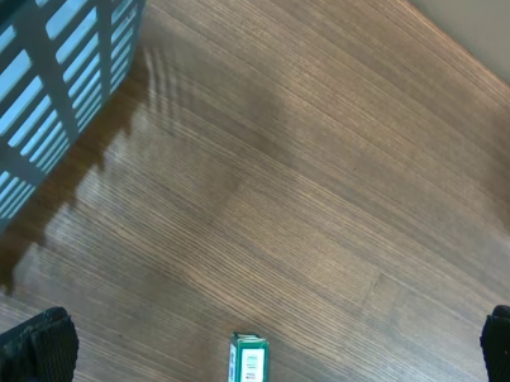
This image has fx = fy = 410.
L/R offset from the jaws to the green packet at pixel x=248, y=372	left by 2.5cm
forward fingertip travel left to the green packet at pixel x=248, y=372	15.0cm
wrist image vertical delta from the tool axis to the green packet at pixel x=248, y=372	down by 19.9cm
